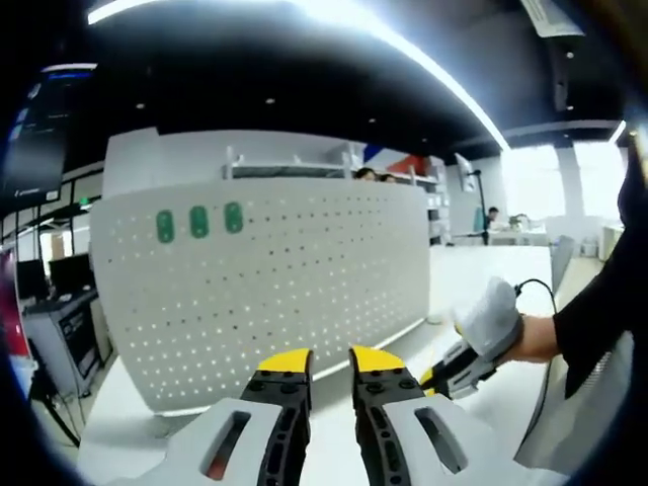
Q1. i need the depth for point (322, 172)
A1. Around 269.2 centimeters.

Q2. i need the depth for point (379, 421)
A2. Around 4.7 centimeters.

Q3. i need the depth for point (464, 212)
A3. Around 435.3 centimeters.

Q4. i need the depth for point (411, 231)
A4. Around 49.2 centimeters.

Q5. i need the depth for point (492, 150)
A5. Around 377.6 centimeters.

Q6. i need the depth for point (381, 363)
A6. Around 7.9 centimeters.

